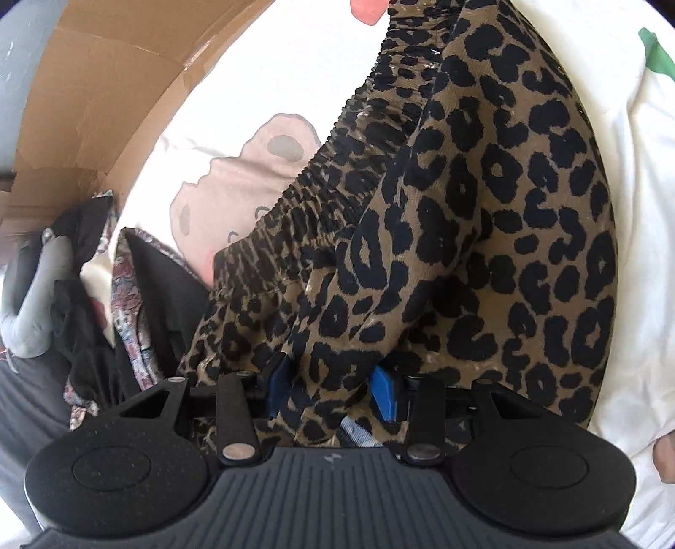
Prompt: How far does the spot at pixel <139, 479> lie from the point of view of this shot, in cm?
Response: About 4.4 cm.

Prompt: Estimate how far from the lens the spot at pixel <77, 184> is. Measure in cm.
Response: About 46.6 cm.

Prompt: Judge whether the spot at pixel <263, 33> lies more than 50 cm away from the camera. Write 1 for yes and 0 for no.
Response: 0

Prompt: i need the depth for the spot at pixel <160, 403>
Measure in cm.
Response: About 8.1 cm.

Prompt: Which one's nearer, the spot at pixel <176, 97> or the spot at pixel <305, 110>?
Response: The spot at pixel <305, 110>.

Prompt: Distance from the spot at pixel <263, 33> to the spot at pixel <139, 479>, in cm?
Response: About 36.0 cm.

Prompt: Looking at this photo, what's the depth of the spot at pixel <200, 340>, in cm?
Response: About 25.2 cm.

